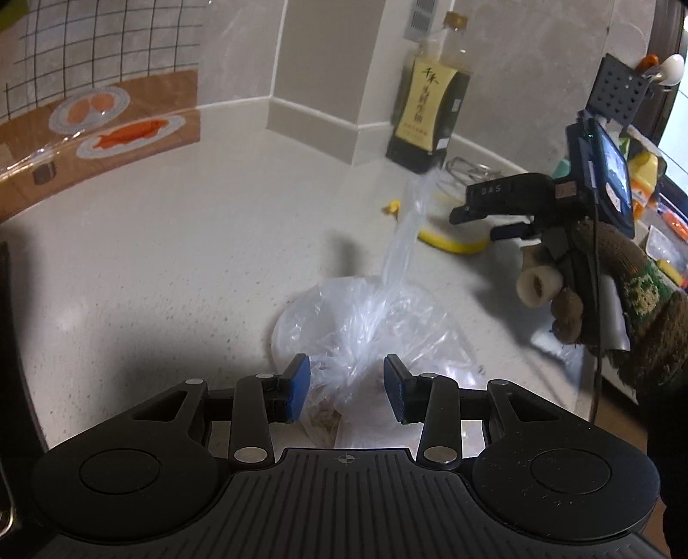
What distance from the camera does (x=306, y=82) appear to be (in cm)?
43.4

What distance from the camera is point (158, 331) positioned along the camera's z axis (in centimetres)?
18.7

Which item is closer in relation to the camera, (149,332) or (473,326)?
(149,332)

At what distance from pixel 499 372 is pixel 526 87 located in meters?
0.47

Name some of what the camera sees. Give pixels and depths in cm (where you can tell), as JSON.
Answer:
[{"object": "pale speckled bench", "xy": [172, 241], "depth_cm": 25.4}, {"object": "clear plastic bag", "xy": [366, 327]}]

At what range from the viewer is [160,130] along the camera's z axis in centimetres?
35.9

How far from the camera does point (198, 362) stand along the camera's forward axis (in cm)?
17.9

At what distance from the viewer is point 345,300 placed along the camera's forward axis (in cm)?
15.2

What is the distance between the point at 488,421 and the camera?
0.08 m

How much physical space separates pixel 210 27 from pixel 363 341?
0.47 metres

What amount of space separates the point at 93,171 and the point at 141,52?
0.17 m

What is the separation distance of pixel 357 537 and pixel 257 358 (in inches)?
6.37

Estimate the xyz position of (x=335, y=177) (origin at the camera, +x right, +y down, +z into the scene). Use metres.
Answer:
(-0.012, -0.136, 0.403)

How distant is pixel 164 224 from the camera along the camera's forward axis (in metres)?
0.27

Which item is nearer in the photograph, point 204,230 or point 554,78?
point 204,230

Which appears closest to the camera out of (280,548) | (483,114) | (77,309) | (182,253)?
(280,548)

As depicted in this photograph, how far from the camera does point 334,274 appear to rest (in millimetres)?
264

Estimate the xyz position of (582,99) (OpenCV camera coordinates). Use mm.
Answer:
(380, -293, 344)
